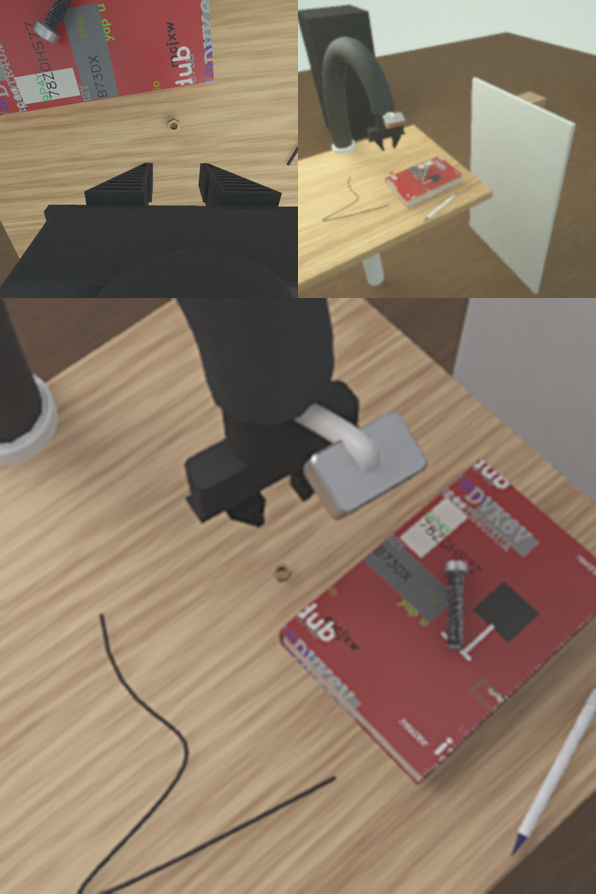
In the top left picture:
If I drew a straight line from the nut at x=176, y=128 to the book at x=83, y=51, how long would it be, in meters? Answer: Approximately 0.115 meters.
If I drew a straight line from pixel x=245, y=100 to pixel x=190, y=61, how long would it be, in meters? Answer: Approximately 0.081 meters.
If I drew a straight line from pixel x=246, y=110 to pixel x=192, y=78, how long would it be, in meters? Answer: Approximately 0.080 meters.
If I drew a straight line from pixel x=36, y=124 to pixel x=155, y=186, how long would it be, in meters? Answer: Approximately 0.153 meters.
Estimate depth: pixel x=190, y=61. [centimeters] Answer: Approximately 18.7 centimeters.
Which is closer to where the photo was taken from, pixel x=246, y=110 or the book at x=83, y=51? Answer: The book at x=83, y=51.
